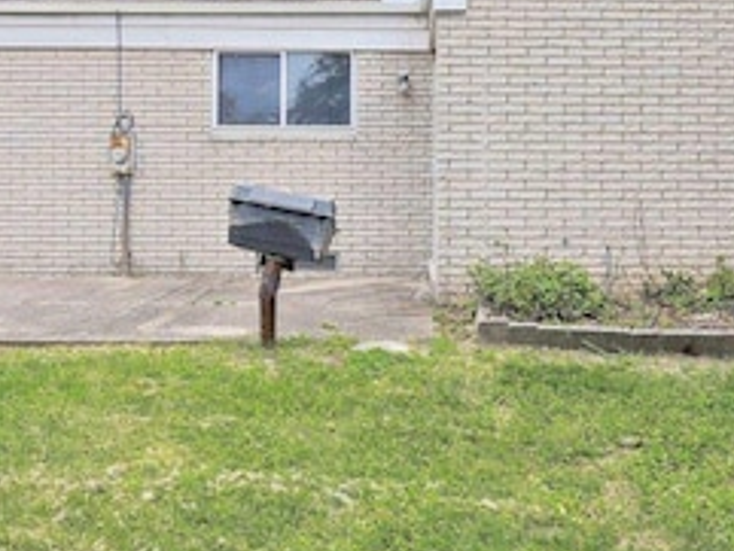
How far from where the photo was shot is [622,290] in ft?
26.7

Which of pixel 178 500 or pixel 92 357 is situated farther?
pixel 92 357

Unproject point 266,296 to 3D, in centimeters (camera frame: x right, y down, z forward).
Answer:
(-67, 13, 704)

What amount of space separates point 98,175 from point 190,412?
20.4ft

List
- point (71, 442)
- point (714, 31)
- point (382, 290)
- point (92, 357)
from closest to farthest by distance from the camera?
1. point (71, 442)
2. point (92, 357)
3. point (714, 31)
4. point (382, 290)

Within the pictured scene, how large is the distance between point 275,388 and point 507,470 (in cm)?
178

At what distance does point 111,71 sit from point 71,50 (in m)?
0.48

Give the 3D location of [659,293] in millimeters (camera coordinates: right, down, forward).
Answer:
(2325, 138, 7895)

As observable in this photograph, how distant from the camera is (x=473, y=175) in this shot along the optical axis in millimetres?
8317

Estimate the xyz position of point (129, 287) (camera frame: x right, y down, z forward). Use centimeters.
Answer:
(-228, 9, 1016)

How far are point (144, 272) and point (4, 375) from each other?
4.88m

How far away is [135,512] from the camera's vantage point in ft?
13.6

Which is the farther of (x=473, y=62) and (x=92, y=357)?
(x=473, y=62)

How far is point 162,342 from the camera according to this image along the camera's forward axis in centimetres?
732

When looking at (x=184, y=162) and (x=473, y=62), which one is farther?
(x=184, y=162)

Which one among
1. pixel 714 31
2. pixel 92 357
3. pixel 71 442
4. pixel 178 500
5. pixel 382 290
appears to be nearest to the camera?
pixel 178 500

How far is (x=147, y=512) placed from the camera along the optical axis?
4.16 m

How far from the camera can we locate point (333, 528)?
396 cm

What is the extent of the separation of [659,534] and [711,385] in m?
2.17

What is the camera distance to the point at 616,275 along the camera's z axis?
8257mm

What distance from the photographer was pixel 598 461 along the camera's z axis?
4.76 meters

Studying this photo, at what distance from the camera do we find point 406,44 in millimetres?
10809

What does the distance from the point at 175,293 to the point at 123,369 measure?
326cm
